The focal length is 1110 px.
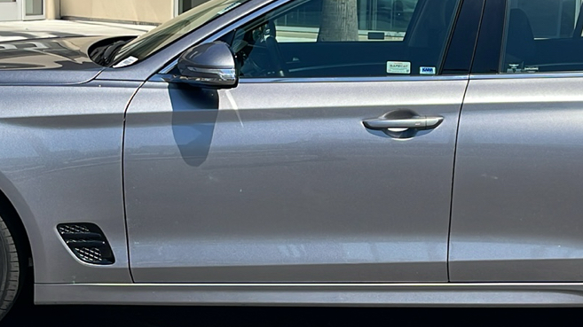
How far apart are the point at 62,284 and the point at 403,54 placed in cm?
153

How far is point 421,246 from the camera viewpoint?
4.09m

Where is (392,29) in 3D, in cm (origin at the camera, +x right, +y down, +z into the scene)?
(40, -53, 434)

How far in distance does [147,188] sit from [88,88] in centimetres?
43

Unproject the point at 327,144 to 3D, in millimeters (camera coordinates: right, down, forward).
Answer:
(132, -68, 4003)

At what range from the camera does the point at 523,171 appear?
4001 mm

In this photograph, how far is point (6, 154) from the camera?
13.4ft

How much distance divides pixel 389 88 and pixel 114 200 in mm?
1080

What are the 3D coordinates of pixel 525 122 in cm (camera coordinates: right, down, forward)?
(86, -15, 400)

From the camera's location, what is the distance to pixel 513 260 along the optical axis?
409 cm

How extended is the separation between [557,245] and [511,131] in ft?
1.56

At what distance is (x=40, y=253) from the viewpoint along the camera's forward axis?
4.15 m

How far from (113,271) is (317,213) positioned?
786 mm

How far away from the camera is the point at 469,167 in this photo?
4.00 meters

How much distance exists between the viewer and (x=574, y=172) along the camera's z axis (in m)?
4.00

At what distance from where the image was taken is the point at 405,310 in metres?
4.97

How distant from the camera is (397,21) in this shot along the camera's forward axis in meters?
4.34

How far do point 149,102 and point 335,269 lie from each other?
0.92 meters
